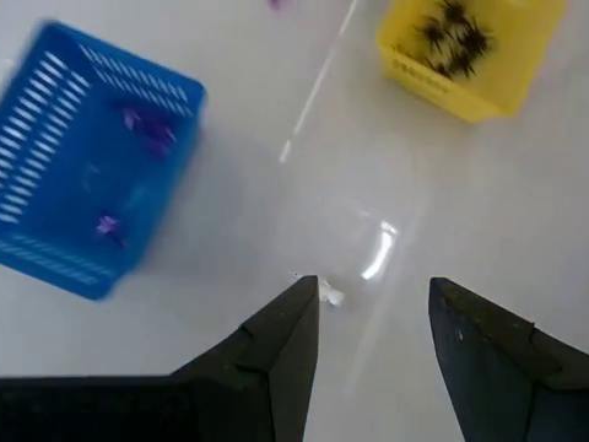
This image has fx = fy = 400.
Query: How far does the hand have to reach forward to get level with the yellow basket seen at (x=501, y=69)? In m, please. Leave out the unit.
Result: 0.264
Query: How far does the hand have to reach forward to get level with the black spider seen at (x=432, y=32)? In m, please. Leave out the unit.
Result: 0.279
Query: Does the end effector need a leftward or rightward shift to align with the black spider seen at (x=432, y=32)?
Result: right
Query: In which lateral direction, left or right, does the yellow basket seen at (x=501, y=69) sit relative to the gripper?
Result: right
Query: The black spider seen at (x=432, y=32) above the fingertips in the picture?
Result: yes
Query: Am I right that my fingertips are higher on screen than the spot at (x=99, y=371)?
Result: yes
